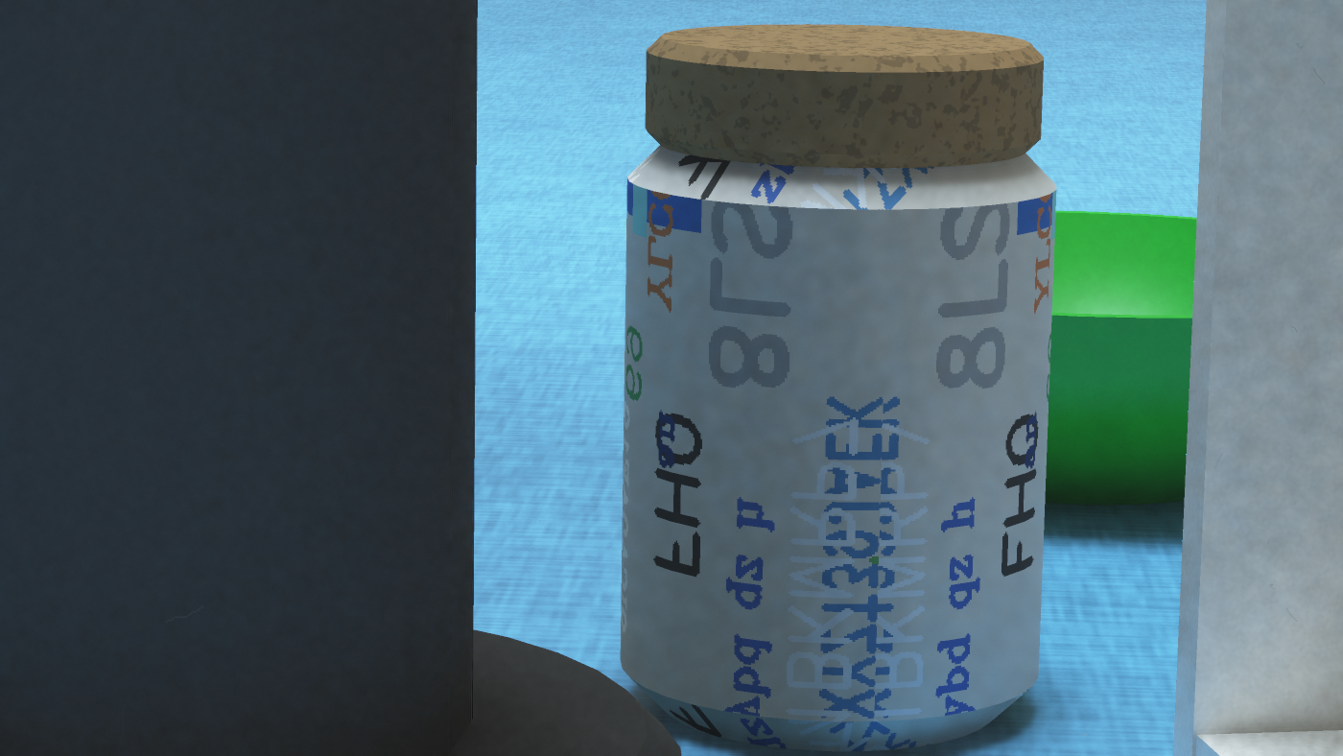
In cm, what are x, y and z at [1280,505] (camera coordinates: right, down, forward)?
(8.0, 1.7, 45.8)

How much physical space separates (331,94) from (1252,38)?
0.526 ft

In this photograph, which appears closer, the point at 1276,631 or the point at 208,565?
the point at 208,565

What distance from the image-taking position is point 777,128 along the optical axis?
1.516 feet

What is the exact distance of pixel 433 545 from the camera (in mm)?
347

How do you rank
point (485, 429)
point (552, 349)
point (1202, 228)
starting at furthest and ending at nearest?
point (552, 349), point (485, 429), point (1202, 228)

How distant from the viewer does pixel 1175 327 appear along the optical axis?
0.596 m

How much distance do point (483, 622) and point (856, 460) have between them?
101 mm

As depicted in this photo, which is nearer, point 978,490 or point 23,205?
point 23,205

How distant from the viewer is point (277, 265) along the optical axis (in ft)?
1.074

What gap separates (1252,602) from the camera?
1.508 ft

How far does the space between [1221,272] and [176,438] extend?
17.2 cm

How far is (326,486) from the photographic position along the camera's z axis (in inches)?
13.14

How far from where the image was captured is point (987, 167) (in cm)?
47.1

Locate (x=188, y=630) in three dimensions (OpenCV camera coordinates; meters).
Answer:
(-0.046, 0.024, 0.330)

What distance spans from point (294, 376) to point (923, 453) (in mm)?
155

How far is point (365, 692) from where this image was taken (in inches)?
13.39

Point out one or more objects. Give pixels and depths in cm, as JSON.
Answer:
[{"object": "jar", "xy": [836, 384], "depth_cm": 46.4}]
